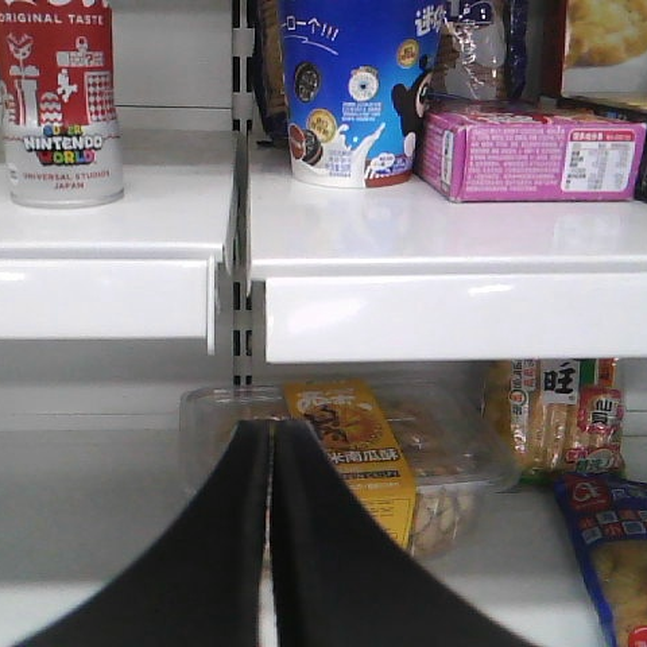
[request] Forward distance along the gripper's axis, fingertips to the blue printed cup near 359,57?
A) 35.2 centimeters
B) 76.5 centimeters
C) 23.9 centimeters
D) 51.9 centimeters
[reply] C
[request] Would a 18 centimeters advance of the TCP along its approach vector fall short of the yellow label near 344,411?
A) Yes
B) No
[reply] A
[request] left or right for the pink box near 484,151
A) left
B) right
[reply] B
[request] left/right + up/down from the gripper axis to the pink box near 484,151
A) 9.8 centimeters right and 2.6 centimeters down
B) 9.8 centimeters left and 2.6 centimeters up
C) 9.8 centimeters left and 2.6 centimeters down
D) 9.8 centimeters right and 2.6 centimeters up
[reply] D
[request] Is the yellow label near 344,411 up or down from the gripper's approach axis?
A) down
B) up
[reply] A
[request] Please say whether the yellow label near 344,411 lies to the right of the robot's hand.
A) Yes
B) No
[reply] A
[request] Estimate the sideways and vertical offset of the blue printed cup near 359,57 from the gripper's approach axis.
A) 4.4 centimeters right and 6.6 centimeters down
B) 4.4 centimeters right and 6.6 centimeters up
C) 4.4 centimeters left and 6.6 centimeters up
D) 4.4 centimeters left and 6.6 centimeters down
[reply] B
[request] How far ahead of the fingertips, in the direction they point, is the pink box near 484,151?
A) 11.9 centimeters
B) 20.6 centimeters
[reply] B
